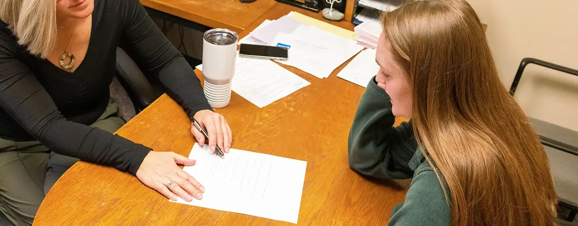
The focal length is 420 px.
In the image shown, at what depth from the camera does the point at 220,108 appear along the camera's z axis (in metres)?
1.16

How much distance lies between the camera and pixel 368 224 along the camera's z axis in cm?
87

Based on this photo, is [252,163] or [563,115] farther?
[563,115]

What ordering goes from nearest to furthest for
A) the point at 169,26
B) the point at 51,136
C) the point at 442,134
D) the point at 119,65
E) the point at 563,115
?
1. the point at 442,134
2. the point at 51,136
3. the point at 119,65
4. the point at 563,115
5. the point at 169,26

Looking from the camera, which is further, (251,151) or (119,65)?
(119,65)

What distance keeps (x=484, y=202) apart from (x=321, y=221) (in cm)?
31

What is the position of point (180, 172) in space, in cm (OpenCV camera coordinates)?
(-23, 13, 90)

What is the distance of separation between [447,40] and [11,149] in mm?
1152

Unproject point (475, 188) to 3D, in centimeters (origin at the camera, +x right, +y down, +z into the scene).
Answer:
(32, 13, 71)

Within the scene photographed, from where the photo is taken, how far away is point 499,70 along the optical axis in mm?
844

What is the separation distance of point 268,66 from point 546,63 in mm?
1114

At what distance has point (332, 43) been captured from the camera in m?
1.54

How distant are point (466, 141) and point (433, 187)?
100 millimetres

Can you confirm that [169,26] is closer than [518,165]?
No

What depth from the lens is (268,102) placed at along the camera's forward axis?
3.89 ft

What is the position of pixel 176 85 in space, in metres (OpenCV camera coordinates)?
(-0.31, -0.08, 1.16)

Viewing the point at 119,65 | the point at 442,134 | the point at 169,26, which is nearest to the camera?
the point at 442,134

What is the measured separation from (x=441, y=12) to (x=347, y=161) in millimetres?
432

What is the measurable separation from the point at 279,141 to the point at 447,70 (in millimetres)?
465

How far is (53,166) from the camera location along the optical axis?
116cm

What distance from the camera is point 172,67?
4.04ft

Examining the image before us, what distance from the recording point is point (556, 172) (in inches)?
57.2

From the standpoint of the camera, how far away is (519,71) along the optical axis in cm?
168
